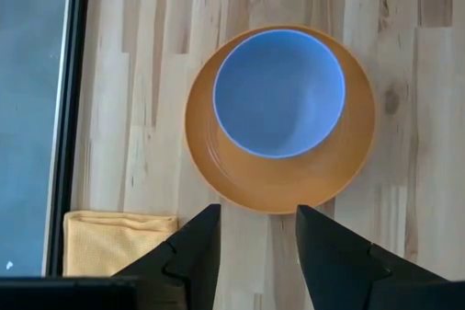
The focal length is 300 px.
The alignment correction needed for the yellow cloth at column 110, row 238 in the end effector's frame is 8 inches left and 8 inches down.
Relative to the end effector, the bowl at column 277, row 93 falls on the right.
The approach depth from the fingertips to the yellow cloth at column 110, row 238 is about 11 inches.
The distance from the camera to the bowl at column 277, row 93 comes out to 15 inches.
